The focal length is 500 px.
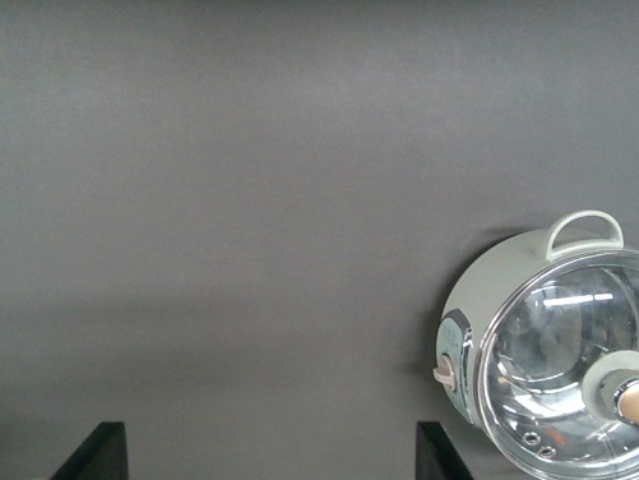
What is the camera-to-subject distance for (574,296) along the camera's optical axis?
55.4 centimetres

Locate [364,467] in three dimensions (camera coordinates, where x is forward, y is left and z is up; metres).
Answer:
(0.627, -0.058, -0.295)

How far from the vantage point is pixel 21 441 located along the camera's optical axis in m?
0.596

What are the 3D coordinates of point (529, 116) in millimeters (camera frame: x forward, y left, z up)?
(563, -232, 136)

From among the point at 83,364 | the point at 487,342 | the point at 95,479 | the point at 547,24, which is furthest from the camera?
the point at 83,364

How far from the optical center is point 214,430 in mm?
608

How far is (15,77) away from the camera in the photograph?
52.7 cm

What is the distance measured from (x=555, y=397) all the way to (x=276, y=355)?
321mm

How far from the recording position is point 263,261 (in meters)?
0.574

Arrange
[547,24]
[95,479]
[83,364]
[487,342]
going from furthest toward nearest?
[83,364] → [547,24] → [487,342] → [95,479]

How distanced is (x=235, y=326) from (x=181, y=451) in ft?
0.607

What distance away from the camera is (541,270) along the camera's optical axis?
46.3 centimetres

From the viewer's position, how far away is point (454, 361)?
50.8 centimetres

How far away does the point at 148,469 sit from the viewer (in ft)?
2.008

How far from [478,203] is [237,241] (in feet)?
0.918

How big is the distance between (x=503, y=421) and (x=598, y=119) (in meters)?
0.348

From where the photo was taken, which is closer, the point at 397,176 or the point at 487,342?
the point at 487,342

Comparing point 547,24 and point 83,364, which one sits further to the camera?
point 83,364

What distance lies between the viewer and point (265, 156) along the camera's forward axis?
0.554 meters

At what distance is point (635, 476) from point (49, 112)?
72.4 cm

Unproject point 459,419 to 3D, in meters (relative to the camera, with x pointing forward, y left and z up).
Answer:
(0.623, -0.177, -0.227)

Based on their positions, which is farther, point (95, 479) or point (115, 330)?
point (115, 330)

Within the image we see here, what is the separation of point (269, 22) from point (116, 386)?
461 millimetres
